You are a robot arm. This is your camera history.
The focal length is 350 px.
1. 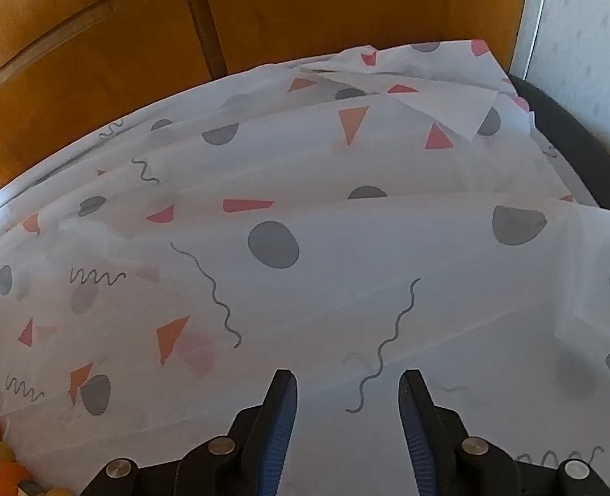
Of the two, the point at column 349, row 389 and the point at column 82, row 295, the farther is the point at column 82, row 295.
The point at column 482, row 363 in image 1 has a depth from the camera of 7 inches.
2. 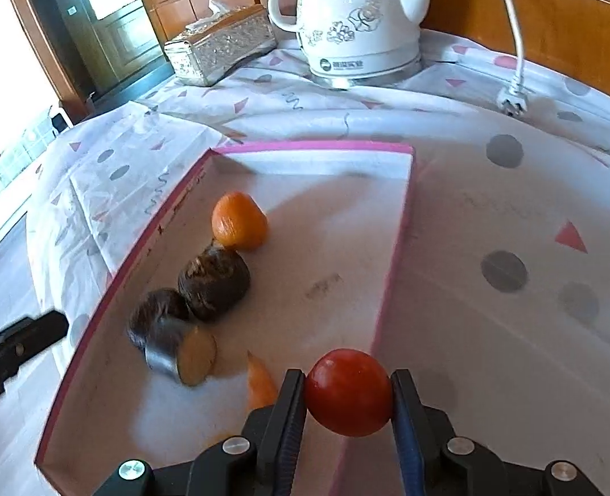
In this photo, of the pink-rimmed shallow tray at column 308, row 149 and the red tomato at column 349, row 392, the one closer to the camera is the red tomato.
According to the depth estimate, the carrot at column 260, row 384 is 7 inches from the camera.
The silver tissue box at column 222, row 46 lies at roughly 20 inches from the camera.
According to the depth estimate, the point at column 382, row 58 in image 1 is 12 inches from the camera.
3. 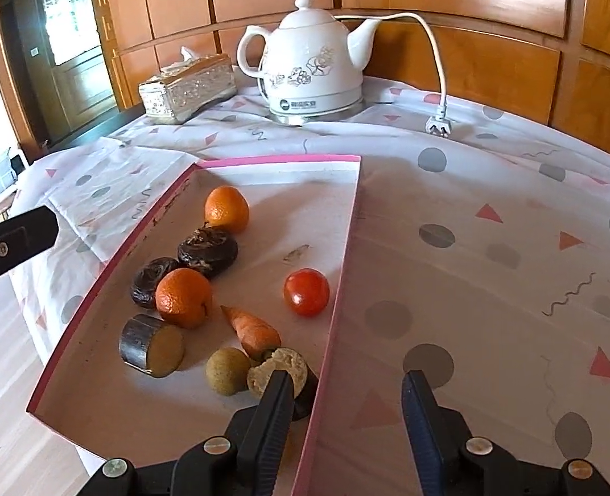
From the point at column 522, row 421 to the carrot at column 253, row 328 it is 7 inches.
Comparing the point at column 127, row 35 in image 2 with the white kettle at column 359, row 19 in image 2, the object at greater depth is the point at column 127, row 35 in image 2.
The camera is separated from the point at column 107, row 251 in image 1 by 10 inches.
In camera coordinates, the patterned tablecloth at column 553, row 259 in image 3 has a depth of 9 inches.
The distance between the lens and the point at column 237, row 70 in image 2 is 22 inches.
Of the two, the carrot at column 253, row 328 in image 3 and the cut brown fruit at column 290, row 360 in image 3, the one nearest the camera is the cut brown fruit.
